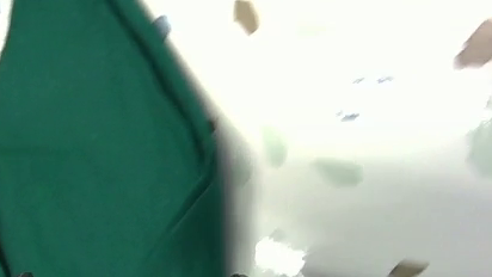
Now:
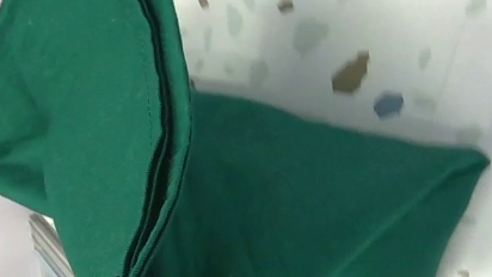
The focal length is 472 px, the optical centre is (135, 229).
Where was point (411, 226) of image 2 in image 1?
out of view
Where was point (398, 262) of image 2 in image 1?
out of view
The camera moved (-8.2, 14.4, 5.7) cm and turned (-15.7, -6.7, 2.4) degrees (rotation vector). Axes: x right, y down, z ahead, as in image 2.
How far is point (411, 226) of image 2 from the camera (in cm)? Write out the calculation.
Same point in image 1: out of view, so can't triangulate
Depth by eye ~ 21.7 cm
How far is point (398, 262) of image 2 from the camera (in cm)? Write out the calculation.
Same point in image 1: out of view, so can't triangulate
Depth by eye ~ 22.6 cm
